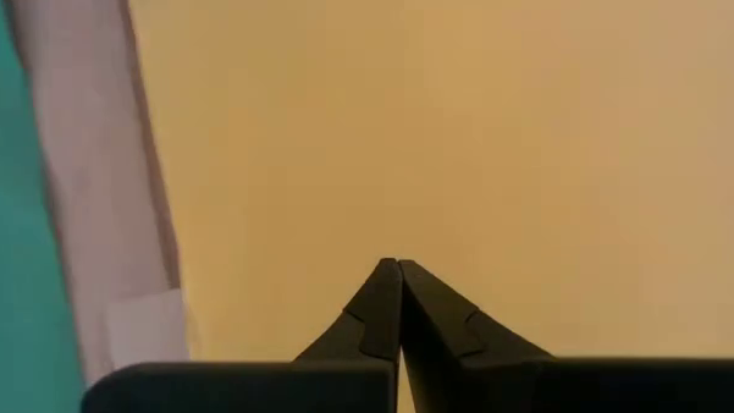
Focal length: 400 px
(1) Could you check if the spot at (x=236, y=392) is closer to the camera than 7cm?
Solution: yes
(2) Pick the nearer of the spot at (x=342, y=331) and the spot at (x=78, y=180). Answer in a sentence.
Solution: The spot at (x=342, y=331) is closest.
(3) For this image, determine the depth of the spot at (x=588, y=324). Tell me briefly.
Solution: Depth: 14.8cm.
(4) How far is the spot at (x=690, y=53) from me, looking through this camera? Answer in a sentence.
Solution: It's 15.8cm away.
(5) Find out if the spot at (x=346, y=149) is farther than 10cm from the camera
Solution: yes
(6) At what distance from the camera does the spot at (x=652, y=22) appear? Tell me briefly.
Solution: 15.8cm.
